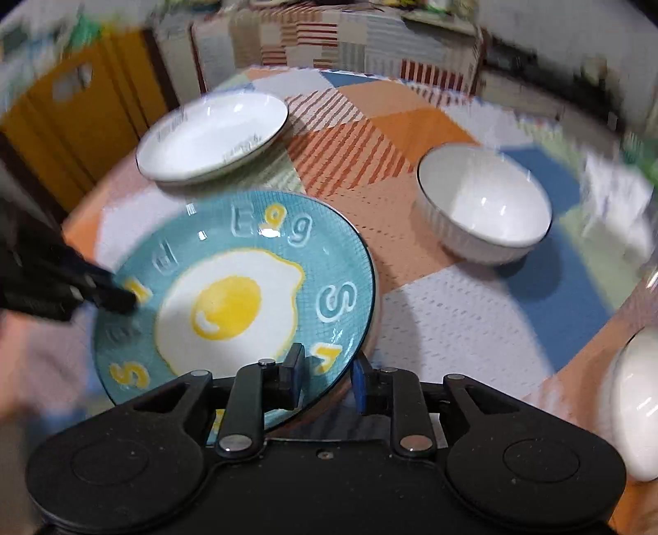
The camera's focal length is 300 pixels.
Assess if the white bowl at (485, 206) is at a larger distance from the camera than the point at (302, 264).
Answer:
yes
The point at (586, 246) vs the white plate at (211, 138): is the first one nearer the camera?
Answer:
yes
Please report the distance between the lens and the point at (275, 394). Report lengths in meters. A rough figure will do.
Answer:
I'd estimate 0.10 m.
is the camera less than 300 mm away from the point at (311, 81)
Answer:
no
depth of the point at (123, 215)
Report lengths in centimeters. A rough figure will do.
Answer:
I'd say 31 cm.
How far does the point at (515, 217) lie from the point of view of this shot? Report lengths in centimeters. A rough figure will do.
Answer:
24 cm.
